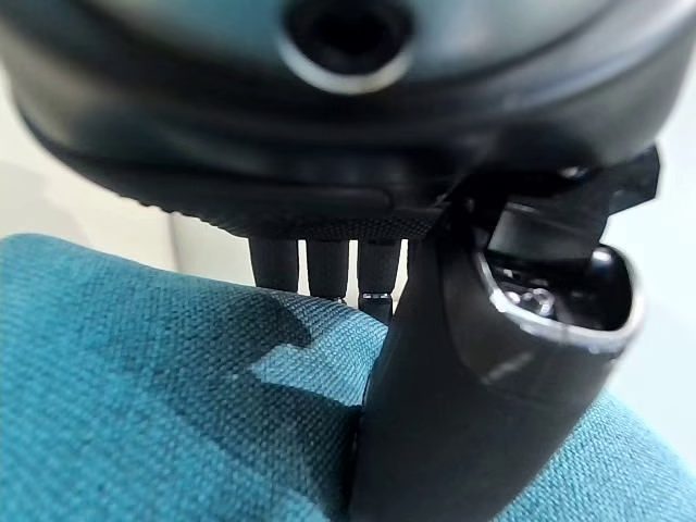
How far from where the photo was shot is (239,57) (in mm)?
46

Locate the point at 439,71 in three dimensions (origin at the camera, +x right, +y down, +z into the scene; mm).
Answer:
(11, -29, 48)

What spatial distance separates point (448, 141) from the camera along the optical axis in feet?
0.184

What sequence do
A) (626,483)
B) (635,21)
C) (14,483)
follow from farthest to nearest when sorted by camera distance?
(626,483) > (14,483) > (635,21)

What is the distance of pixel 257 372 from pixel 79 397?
3.9cm

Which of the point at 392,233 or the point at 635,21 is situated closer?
the point at 635,21

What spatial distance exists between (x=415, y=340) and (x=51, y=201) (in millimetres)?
311

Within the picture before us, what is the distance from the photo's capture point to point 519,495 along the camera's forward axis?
81 mm

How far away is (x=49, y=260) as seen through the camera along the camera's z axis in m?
0.102

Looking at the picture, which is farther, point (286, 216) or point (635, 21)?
point (286, 216)

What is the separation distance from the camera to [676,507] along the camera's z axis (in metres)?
0.090

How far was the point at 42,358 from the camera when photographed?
81mm

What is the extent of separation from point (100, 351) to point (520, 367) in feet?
0.327

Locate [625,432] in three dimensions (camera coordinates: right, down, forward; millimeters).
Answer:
(78, 47, 97)

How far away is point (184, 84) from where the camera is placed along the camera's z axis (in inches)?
1.80

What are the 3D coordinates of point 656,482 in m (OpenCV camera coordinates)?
(0.082, 0.058, 0.090)

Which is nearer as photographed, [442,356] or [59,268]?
[442,356]

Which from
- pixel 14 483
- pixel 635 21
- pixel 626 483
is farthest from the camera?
pixel 626 483

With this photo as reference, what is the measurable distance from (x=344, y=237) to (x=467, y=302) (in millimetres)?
37

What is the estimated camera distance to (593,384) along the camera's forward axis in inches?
2.73

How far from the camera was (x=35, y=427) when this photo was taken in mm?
70

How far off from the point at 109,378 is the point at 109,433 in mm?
13
